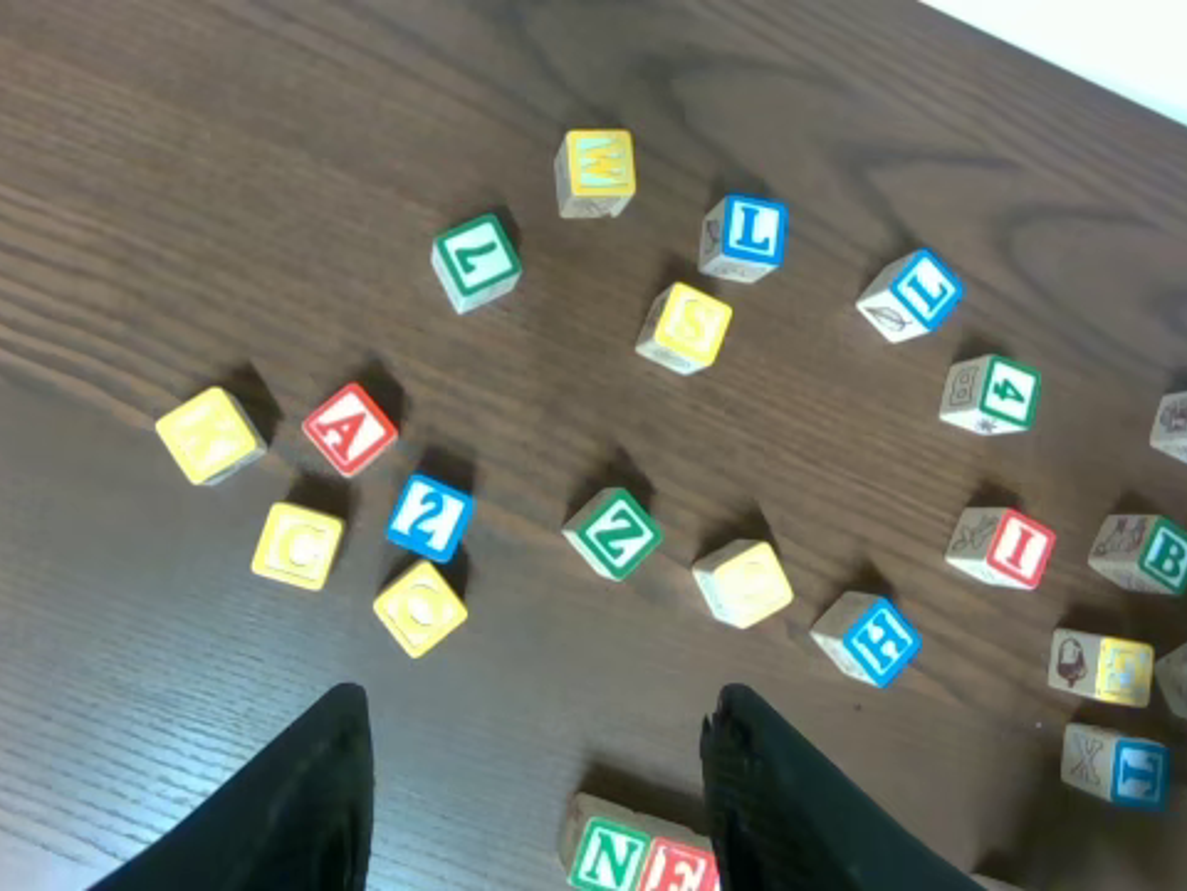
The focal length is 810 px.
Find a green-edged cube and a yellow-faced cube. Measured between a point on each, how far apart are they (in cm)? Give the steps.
Green-edged cube: pixel (473, 251), depth ~ 35.0 cm
Yellow-faced cube: pixel (211, 436), depth ~ 32.6 cm
Offset in the image plane ~ 13.2 cm
Depth offset = 35.0 - 32.6 = 2.4 cm
Total distance = sqrt(offset in the image plane**2 + depth offset**2) = sqrt(13.2**2 + 2.4**2) = 13.4 cm
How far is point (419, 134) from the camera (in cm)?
38.1
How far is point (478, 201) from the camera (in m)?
0.383
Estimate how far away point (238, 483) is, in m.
0.356
